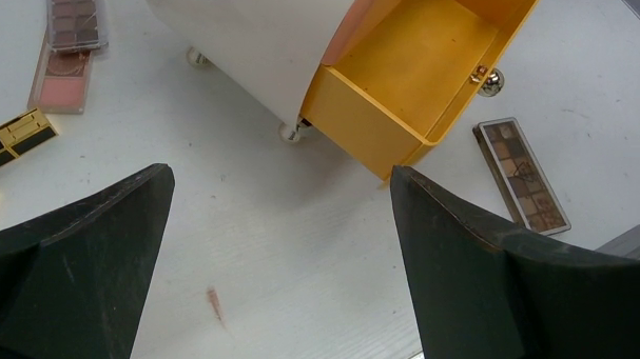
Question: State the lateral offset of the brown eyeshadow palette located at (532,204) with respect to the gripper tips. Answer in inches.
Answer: right: 9.8 inches

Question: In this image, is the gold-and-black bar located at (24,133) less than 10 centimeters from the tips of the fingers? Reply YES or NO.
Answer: NO

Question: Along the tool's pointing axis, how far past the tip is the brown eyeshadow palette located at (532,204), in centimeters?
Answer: 12.6 centimeters

